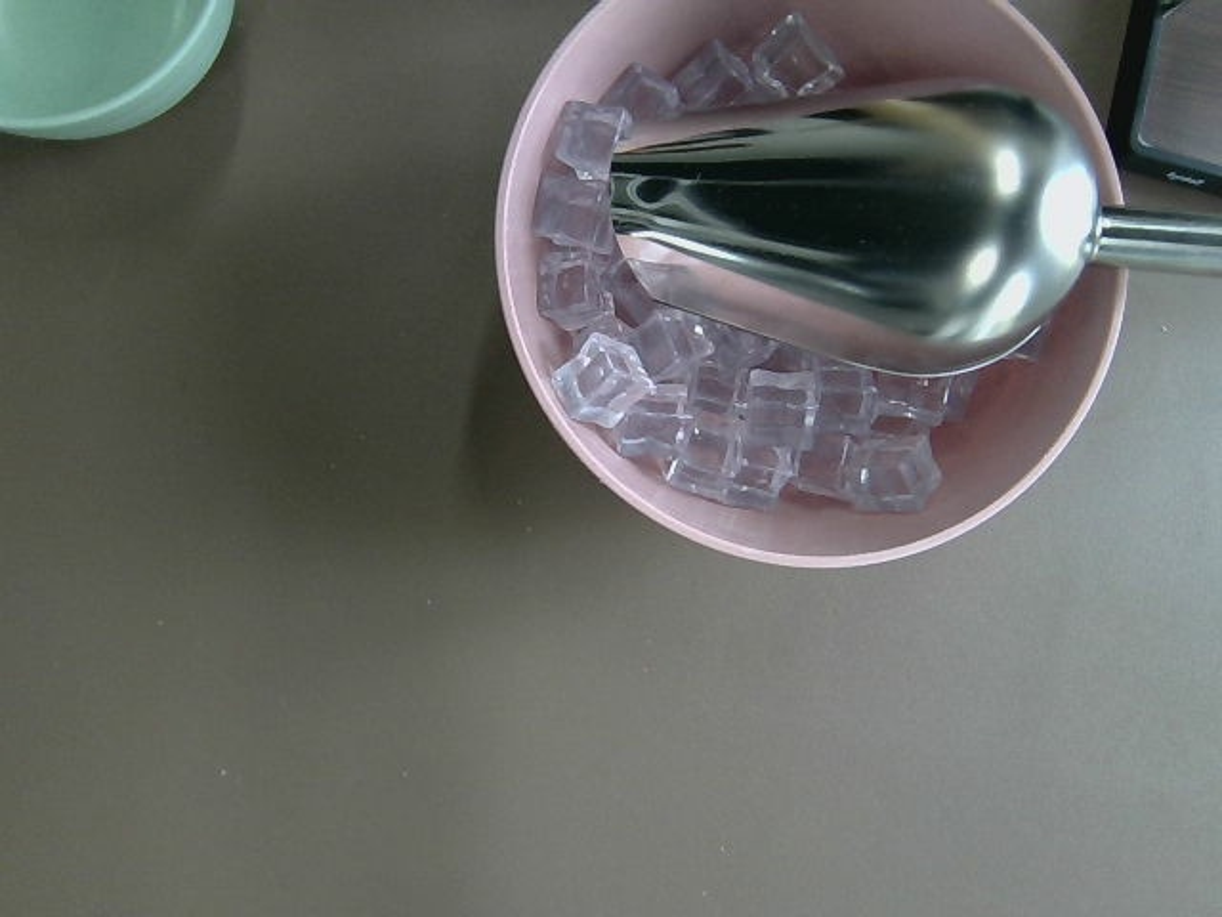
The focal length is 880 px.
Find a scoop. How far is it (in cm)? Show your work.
Location: (902, 228)
Opposite edges: (916, 85), (916, 373)
Apparent size = 373 - 85 = 288 px
Real size: about 8.8 cm
Depth = focal length * real size / apparent size = 880 * 8.8 / 288 = 26.9 cm
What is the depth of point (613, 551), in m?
0.36
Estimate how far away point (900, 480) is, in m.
0.30
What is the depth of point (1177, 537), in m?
0.38
